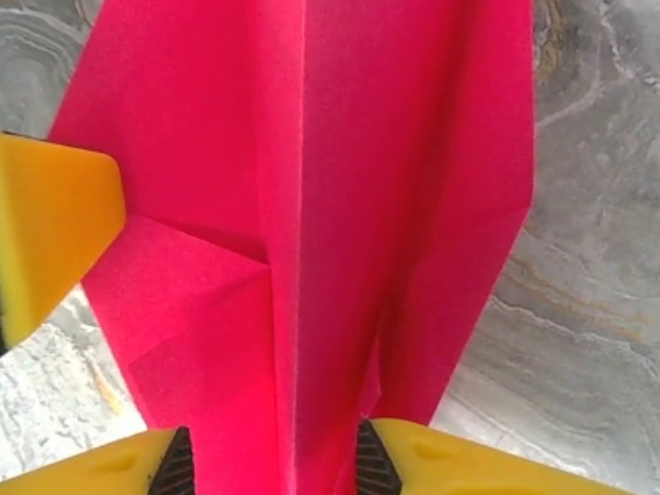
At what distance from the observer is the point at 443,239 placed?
126 millimetres

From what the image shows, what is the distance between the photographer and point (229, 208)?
5.26 inches

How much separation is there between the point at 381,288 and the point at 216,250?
0.117 ft

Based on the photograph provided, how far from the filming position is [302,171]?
112mm

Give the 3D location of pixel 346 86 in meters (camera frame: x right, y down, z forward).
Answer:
(0.003, -0.028, 0.111)

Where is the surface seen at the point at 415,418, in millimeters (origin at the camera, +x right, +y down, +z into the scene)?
(16, 33, 128)

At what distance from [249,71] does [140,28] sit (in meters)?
0.02

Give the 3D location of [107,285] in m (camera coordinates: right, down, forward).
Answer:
(-0.048, 0.008, 0.136)

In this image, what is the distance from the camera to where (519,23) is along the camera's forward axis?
12.2 centimetres

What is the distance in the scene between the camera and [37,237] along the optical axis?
0.336ft

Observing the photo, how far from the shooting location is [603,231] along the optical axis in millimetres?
135

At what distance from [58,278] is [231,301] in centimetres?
3.7

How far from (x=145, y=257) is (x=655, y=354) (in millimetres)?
105

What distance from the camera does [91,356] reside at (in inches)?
6.48

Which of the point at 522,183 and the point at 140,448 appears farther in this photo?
the point at 522,183

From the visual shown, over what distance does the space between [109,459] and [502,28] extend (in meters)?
0.10

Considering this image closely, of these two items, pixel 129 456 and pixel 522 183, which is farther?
pixel 522 183

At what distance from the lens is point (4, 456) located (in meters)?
0.17

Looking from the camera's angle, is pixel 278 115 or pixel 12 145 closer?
pixel 12 145

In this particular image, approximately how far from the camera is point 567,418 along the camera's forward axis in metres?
0.14

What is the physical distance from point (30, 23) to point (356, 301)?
4.83 inches
